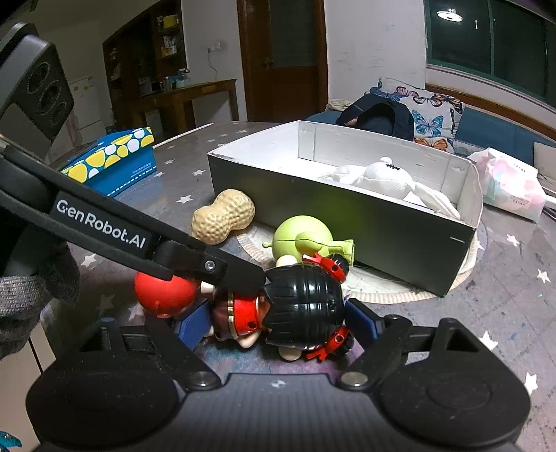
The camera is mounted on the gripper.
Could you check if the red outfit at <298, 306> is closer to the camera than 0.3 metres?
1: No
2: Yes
2
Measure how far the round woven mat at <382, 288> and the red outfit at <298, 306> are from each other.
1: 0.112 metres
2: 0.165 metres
1
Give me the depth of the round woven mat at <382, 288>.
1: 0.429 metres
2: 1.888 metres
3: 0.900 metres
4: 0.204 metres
4
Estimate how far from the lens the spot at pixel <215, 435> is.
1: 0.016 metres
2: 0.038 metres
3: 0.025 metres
2
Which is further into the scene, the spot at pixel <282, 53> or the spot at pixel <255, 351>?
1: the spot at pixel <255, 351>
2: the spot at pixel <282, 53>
2
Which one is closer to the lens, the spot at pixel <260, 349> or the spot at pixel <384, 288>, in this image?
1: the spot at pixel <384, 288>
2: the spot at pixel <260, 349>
2
